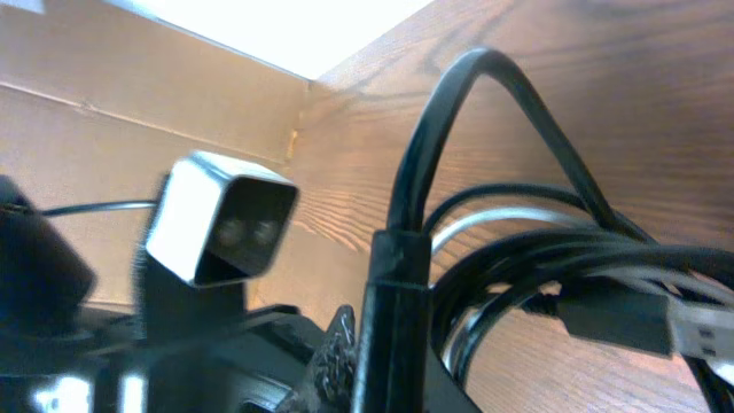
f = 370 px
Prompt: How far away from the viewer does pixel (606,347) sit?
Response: Approx. 21.9 centimetres.

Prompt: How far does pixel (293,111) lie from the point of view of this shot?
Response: Approx. 91.7 centimetres.

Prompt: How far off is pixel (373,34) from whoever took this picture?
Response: Approx. 63.0 centimetres.

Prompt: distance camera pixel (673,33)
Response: Approx. 22.7 centimetres.

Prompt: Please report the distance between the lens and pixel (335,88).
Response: Approx. 75.3 centimetres.

